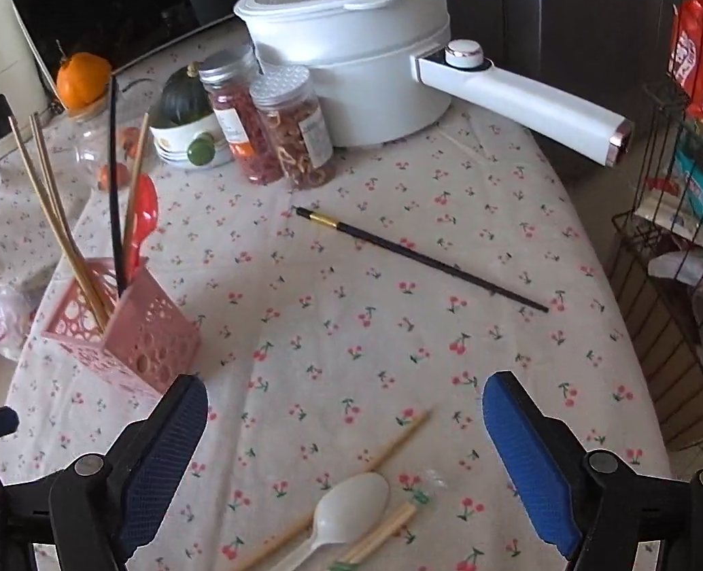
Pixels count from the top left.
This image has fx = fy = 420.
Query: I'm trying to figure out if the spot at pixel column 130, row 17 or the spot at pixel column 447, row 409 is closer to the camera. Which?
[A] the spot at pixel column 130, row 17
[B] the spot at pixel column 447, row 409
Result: [B] the spot at pixel column 447, row 409
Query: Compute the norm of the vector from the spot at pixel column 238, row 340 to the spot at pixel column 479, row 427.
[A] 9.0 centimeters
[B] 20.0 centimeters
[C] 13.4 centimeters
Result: [B] 20.0 centimeters
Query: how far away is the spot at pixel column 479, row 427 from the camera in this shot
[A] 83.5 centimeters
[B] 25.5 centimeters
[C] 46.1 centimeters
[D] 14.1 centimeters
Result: [B] 25.5 centimeters
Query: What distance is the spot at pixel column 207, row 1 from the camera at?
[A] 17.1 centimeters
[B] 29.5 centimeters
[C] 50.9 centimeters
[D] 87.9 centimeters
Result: [C] 50.9 centimeters
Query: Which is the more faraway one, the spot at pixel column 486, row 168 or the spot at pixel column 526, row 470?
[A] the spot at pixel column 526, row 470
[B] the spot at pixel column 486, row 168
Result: [B] the spot at pixel column 486, row 168
